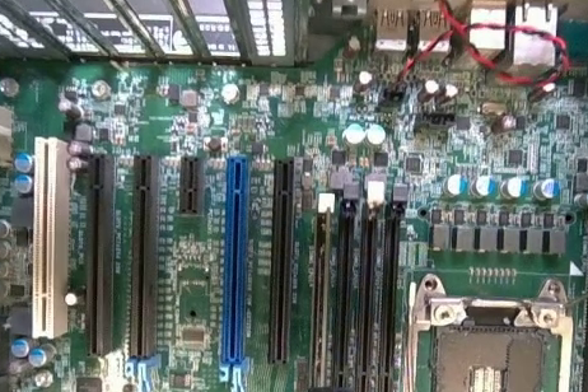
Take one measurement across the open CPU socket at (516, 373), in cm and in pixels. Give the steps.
Actual size ≈ 6.4 cm
Opposite edges: (431, 370), (569, 376)
Size in pixels = √((569 − 431)² + (376 − 370)²) = 138 px
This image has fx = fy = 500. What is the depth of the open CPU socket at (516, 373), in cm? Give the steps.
Distance = focal length × actual size ÷ size in pixels = 500 × 6.4 ÷ 138 = 23.2 cm
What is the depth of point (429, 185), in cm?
22.4
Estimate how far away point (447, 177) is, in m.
0.222
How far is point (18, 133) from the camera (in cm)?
22.2
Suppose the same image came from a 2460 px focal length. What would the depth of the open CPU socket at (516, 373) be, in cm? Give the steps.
Distance = focal length × actual size ÷ size in pixels = 2460 × 6.4 ÷ 138 = 114.1 cm
